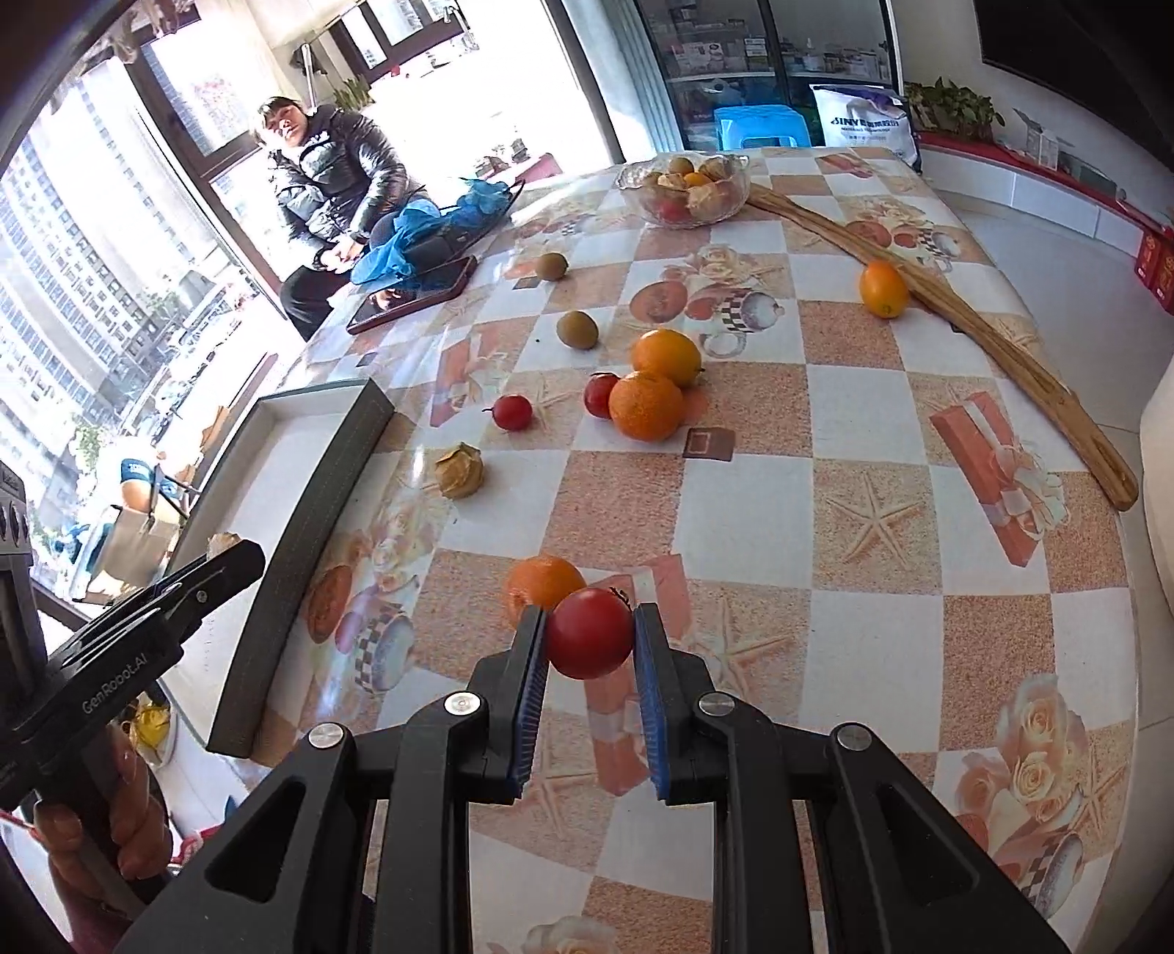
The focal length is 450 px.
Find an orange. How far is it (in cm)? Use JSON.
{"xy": [540, 580], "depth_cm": 17.7}
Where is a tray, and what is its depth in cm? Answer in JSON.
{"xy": [322, 500], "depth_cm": 26.0}
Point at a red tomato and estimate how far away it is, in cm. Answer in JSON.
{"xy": [591, 633], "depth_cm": 10.8}
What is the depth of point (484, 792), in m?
0.062
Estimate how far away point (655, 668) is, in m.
0.090
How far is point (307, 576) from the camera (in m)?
0.251
